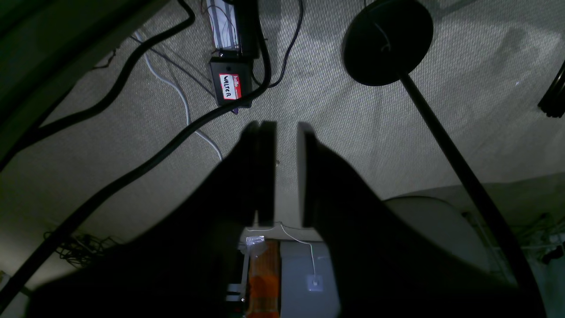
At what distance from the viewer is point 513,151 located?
928mm

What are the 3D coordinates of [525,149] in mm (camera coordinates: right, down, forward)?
(936, -38, 921)

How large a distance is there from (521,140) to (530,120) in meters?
0.094

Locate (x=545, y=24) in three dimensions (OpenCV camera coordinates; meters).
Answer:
(0.686, -0.352, 0.616)

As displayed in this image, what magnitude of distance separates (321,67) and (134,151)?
77.3 centimetres

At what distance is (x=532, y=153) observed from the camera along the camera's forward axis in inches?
36.86

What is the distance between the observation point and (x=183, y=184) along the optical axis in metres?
1.099

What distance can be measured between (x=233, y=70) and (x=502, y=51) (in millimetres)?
742

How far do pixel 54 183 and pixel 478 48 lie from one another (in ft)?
5.494

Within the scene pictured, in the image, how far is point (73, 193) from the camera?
1130 mm

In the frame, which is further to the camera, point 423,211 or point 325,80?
point 423,211

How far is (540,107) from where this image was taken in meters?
0.790

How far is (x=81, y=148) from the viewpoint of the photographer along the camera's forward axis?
0.937 meters

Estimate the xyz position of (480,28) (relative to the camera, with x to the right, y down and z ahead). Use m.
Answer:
(0.516, -0.343, 0.623)

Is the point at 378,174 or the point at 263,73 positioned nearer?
the point at 263,73

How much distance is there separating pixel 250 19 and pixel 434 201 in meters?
1.109

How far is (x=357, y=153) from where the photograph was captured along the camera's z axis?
94.1 centimetres

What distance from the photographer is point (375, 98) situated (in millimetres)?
775

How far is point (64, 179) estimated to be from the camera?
41.74 inches

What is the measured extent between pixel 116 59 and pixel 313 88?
1.901 feet
